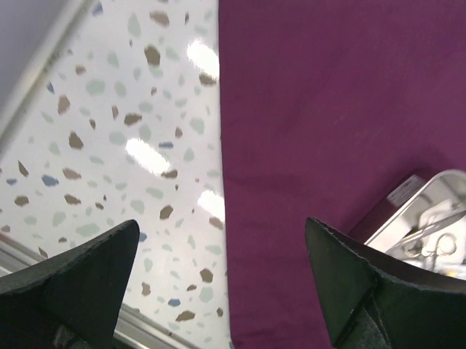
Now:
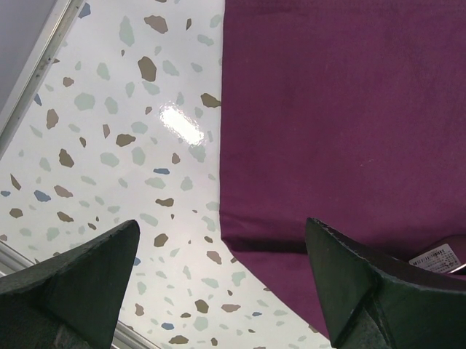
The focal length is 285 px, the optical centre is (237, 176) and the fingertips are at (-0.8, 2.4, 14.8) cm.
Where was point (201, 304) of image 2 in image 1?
[206, 273]
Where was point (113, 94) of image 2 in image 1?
[122, 78]
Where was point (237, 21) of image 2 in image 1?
[227, 14]
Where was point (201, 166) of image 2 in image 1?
[201, 138]
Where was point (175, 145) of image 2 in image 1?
[178, 121]
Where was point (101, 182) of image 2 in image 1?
[109, 161]
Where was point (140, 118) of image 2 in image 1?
[146, 99]
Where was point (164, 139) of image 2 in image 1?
[168, 115]
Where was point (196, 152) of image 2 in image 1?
[197, 125]
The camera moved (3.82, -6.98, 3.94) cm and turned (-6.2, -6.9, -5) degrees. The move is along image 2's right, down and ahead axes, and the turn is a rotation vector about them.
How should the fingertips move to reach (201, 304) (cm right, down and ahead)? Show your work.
In image 1: (206, 273)
Lens distortion: small
With the camera's turn undone = (206, 273) rotated by (6.2, 6.9, 5) degrees = (234, 238)
Parallax in y = 238 - 304 = -66 px
Pixels from centre = 238 - 176 = 62 px
Depth = (focal length * move down - pixels from centre * move ahead) / parallax = (285 * (-6.98) - 62 * 3.94) / (-66) = (-1989.3 - 244.28) / (-66) = -2233.58 / (-66) = 33.8 cm
Right of the camera ≈ -4.4 cm
Down from the camera ≈ 15.3 cm
From the fingertips = (right, down, depth) - fingertips = (-4.4, 15.3, 33.8) - (-0.8, 2.4, 14.8) = (-3.6, 12.9, 19.0) cm
Between the fingers? no
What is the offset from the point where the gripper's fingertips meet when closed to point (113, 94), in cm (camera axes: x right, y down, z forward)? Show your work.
In image 1: (122, 78)
Lens distortion: small
With the camera's turn undone = (122, 78) rotated by (6.2, 6.9, 5) degrees = (166, 38)
Parallax in y = 38 - 94 = -56 px
Pixels from centre = 38 - 176 = -138 px
Depth = (focal length * move down - pixels from centre * move ahead) / parallax = (285 * (-6.98) - (-138) * 3.94) / (-56) = (-1989.3 - (-543.72)) / (-56) = -1445.58 / (-56) = 25.8 cm
Right of the camera ≈ -11.4 cm
Down from the camera ≈ -7.6 cm
From the fingertips = (right, down, depth) - fingertips = (-11.4, -7.6, 25.8) - (-0.8, 2.4, 14.8) = (-10.6, -10.0, 11.0) cm
Between the fingers? no
